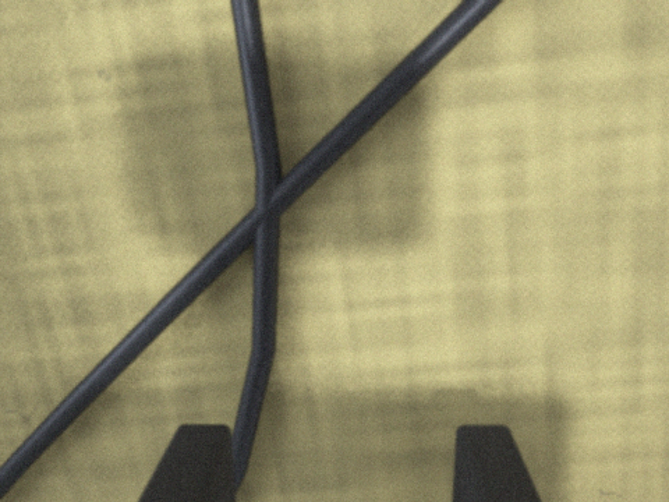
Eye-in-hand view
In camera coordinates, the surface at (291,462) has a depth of 12.5 cm.
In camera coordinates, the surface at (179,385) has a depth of 12.1 cm.
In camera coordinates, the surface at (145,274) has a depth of 11.5 cm.
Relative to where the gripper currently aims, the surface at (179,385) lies 3.5 cm left and 0.7 cm up.
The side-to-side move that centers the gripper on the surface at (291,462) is 1.2 cm left.
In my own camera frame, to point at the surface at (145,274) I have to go up.
